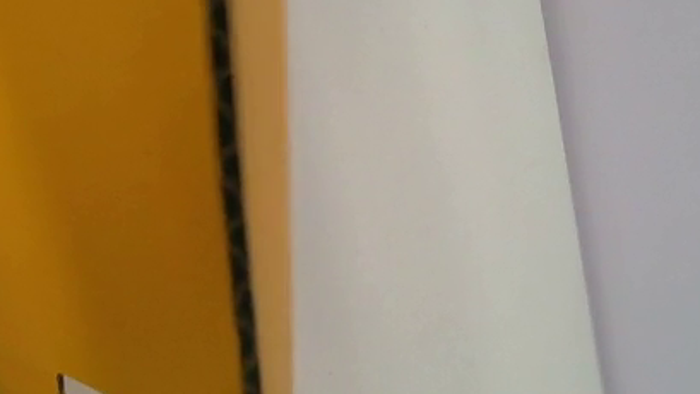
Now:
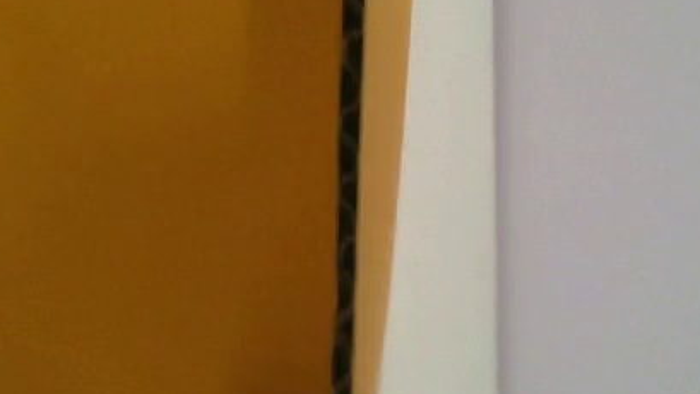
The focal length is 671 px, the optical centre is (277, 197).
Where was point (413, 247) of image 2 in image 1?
[487, 249]
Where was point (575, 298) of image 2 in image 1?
[673, 290]
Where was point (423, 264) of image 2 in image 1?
[501, 266]
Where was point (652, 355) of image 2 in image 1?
out of view
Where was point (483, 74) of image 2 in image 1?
[546, 76]
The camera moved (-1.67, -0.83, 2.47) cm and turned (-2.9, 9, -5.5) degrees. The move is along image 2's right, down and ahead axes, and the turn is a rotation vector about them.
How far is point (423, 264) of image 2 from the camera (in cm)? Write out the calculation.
Match in image 1: (501, 266)
Lens distortion: small
Without the rotation = (501, 266) rotated by (2.9, -9, 5.5) degrees = (383, 245)
Parallax in x = 383 - 423 = -40 px
Pixels from centre = 383 - 277 = 106 px
Depth = (focal length * move right - pixels from centre * move ahead) / parallax = (671 * (-1.67) - 106 * 2.47) / (-40) = (-1120.57 - 261.82) / (-40) = -1382.39 / (-40) = 34.6 cm
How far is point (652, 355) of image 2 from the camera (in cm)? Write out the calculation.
Match in image 1: out of view, so can't triangulate
Estimated depth: about 41.1 cm
